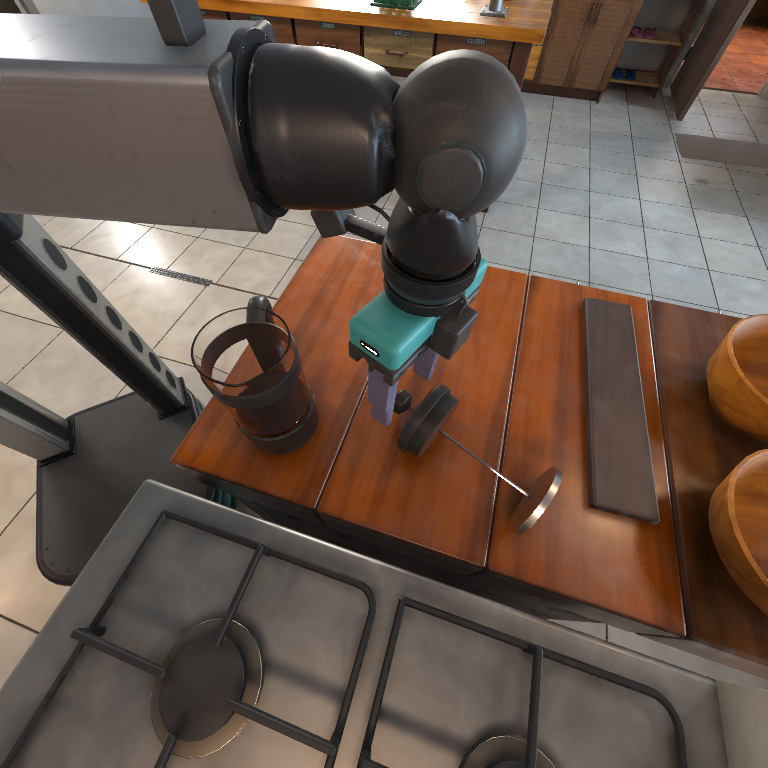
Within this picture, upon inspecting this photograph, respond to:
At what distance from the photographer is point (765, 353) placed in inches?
19.72

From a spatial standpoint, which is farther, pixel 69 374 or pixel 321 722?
pixel 69 374

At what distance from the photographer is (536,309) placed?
0.60 metres

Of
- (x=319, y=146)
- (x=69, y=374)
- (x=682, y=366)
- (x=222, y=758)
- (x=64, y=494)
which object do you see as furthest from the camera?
(x=69, y=374)

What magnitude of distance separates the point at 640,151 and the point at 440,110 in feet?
11.91

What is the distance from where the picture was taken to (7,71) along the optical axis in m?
0.15

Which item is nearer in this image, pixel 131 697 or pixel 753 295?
pixel 131 697

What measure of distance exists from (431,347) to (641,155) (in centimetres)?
350.9

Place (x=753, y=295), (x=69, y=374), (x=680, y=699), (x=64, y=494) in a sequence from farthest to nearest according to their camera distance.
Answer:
(x=753, y=295) → (x=69, y=374) → (x=64, y=494) → (x=680, y=699)

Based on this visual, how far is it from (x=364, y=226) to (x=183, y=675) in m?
0.39

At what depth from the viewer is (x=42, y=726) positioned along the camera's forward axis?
0.29m

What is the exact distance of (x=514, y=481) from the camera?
0.44 metres

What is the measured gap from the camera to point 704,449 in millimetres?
468

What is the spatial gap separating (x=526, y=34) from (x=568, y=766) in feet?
7.47

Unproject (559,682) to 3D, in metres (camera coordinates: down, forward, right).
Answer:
(0.262, 0.308, 0.154)

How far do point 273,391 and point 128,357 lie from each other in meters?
0.82

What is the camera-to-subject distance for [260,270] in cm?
195.6

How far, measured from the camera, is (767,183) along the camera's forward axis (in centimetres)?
247.4

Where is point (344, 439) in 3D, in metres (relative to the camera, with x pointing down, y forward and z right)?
(0.076, 0.479, -0.054)

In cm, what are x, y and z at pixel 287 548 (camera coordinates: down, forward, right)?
(17.1, 36.4, -10.0)

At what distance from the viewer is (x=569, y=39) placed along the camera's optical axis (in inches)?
114.35

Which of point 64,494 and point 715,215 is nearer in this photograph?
point 64,494

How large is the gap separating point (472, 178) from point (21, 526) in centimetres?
179.9
